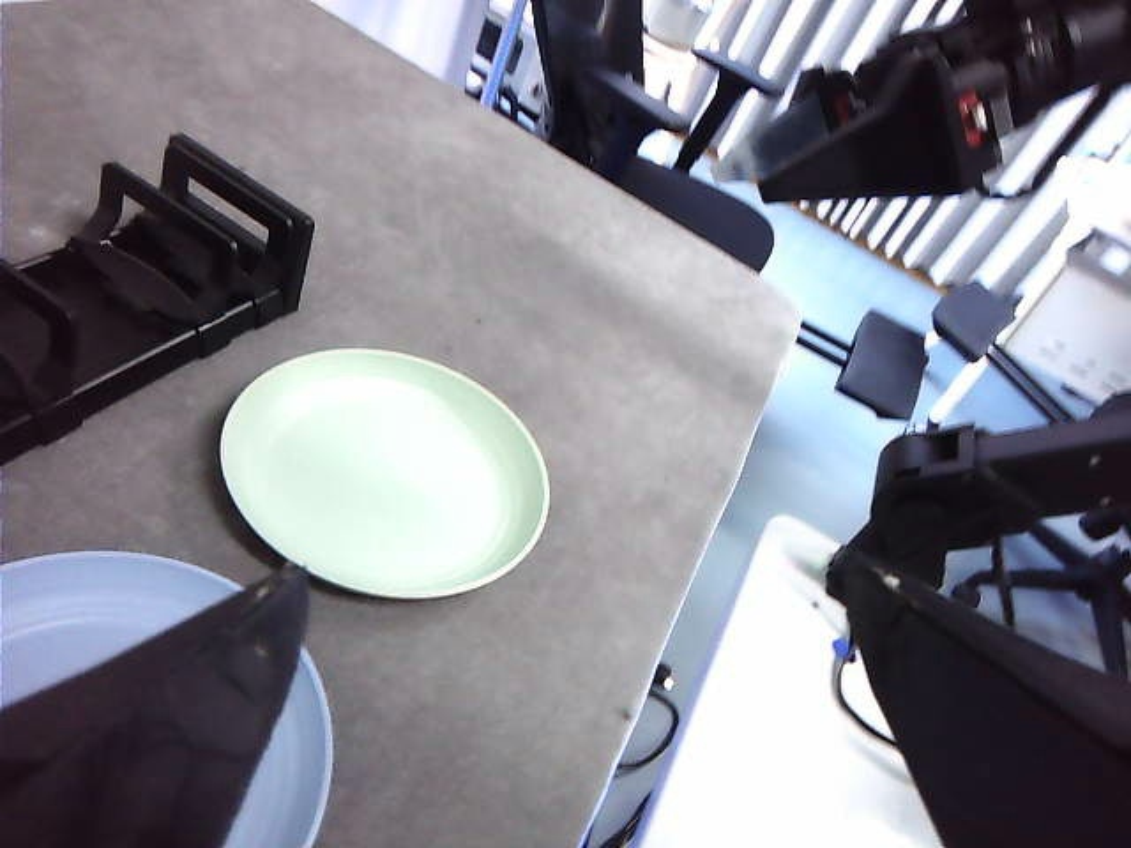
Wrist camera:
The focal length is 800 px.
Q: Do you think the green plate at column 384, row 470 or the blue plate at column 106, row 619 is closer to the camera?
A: the blue plate
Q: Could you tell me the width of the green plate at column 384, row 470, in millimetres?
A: 200 mm
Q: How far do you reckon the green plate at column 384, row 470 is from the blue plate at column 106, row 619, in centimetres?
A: 17.8 cm
